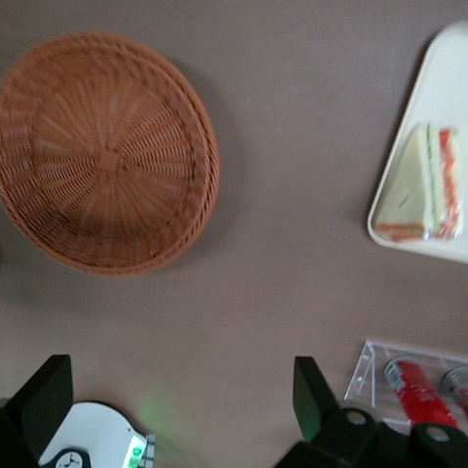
The basket has a width of 289 mm.
